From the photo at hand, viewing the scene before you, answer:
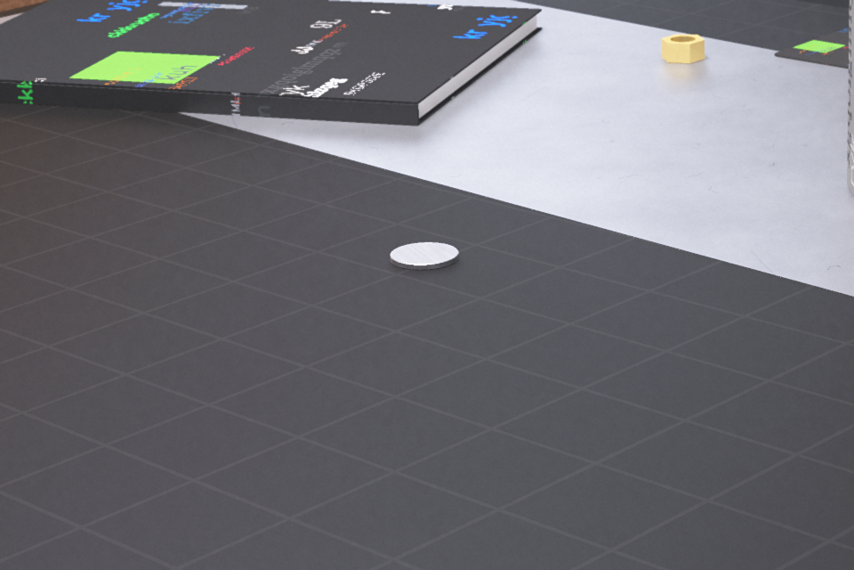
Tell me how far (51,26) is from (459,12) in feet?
0.60

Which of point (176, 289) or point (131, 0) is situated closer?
point (176, 289)

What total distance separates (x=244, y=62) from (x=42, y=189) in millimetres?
152

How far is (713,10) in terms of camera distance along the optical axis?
1123 mm

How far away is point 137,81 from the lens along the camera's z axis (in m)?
1.01

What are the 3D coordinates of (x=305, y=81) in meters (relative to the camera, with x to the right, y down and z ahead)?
(-0.049, -0.082, 0.996)

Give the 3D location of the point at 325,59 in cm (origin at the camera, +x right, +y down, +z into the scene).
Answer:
(-4.2, -9.4, 102.9)

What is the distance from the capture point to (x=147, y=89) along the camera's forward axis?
99.8cm

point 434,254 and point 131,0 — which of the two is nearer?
point 434,254

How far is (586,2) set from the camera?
1.15 meters

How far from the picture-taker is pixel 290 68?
101.7 cm

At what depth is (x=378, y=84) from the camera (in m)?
0.99

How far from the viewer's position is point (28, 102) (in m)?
1.02

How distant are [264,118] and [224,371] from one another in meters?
0.28

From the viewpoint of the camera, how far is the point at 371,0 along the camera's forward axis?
117.1 cm

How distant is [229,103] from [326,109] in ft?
0.14

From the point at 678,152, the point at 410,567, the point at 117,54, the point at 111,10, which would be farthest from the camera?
the point at 111,10
